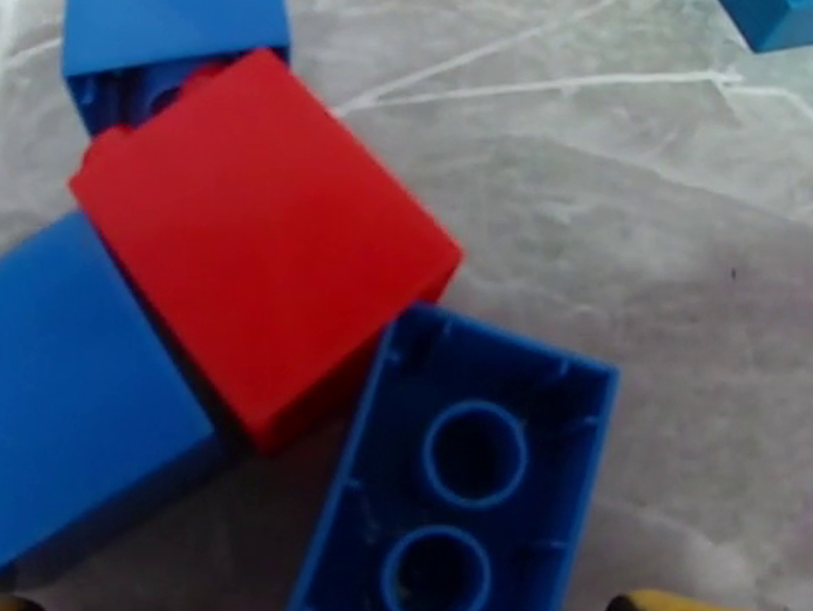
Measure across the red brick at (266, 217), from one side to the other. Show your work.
Actual size ≈ 3.2 cm
Opposite edges: (158, 316), (353, 138)
Size in the image = √((353 - 158)² + (316 - 138)²) = 264 px
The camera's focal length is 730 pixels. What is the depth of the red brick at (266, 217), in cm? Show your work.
Distance from the camera = focal length · actual size / size in the image = 730 · 3.2 / 264 = 8.8 cm
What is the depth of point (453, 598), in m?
0.084
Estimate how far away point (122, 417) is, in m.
0.075
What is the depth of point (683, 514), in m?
0.104
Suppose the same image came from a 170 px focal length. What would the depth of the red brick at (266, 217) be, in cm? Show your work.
Distance from the camera = focal length · actual size / size in the image = 170 · 3.2 / 264 = 2.1 cm
